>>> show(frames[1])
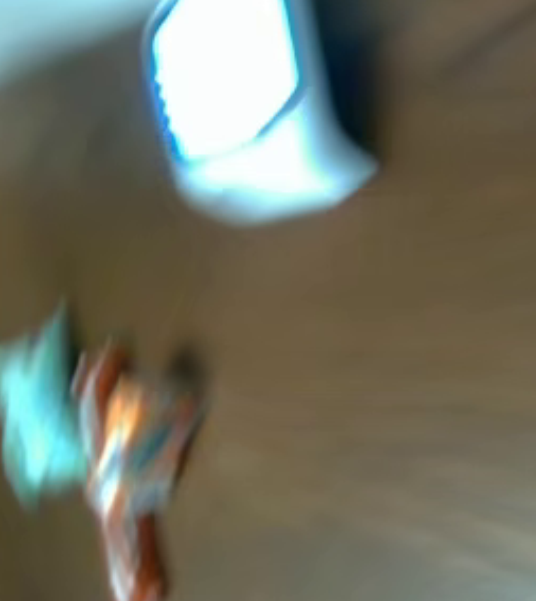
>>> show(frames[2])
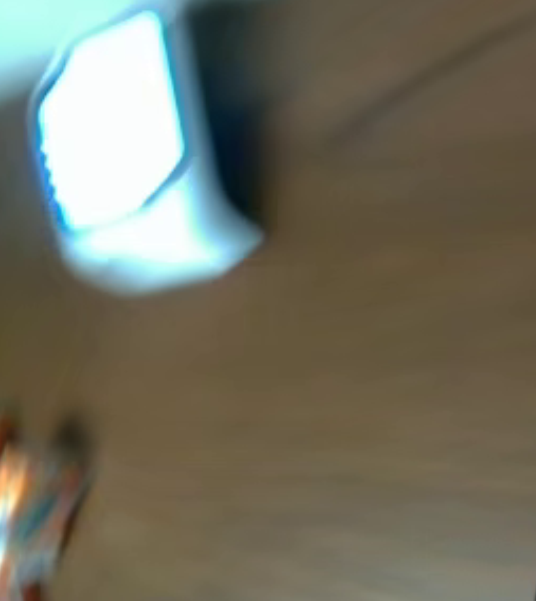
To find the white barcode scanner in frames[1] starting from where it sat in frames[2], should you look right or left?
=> Right.
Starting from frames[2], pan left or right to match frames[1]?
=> Left.
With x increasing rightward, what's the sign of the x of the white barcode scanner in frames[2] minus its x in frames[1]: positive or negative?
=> Negative.
